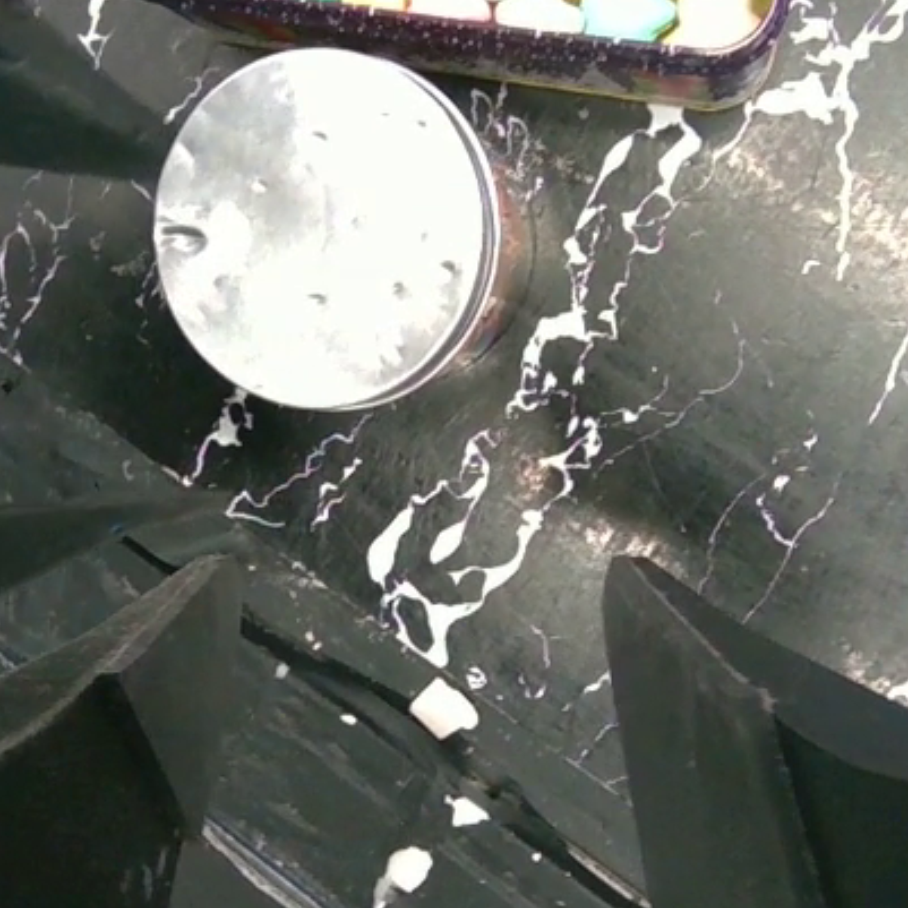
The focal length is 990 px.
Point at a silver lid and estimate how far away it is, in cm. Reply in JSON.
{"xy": [327, 213], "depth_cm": 22.5}
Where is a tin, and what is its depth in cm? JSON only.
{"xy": [567, 62], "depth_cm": 22.9}
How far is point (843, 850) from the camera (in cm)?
6.8
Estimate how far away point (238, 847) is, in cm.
32.8
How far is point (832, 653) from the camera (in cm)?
26.9
